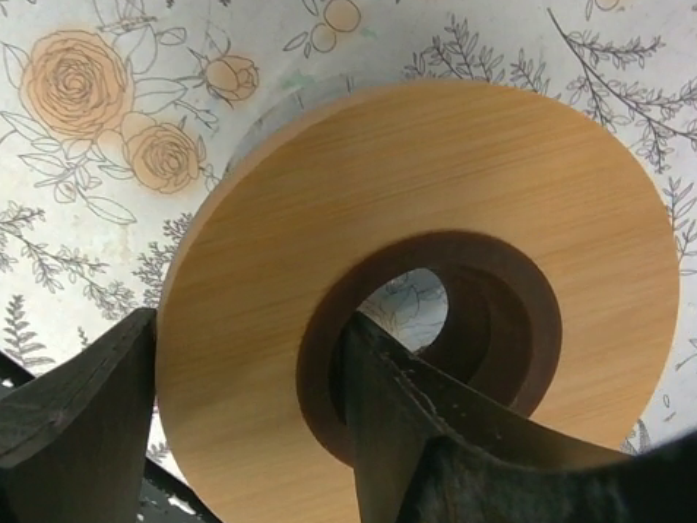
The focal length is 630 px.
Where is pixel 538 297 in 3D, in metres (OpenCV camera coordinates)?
(0.040, 0.008, 0.143)

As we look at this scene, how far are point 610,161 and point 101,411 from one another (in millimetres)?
108

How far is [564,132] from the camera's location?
0.425 ft

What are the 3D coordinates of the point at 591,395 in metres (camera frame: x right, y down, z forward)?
(0.056, 0.031, 0.158)

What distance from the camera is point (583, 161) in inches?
5.25

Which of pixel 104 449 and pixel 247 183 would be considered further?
pixel 247 183

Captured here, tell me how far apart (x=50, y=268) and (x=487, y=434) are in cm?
21.4

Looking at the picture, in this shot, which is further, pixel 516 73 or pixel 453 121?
pixel 516 73

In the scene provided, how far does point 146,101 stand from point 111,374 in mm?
150

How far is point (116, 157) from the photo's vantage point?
0.749 feet

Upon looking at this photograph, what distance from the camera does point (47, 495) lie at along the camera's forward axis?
0.221ft

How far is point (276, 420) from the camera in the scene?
5.42 inches

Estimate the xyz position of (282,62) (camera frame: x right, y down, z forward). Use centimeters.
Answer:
(-2.4, -7.1, 22.3)

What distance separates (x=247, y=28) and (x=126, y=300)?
11.9cm

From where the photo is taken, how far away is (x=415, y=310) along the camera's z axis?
25.6 cm

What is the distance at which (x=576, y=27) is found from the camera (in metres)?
0.231

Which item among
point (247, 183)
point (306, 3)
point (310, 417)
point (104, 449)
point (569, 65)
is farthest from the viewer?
point (569, 65)

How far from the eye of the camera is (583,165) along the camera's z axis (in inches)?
5.26

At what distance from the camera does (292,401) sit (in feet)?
0.449

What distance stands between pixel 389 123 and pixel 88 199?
157mm

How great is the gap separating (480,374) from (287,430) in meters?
0.050

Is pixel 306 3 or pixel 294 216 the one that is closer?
pixel 294 216

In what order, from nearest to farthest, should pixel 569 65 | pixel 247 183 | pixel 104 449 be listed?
pixel 104 449 < pixel 247 183 < pixel 569 65
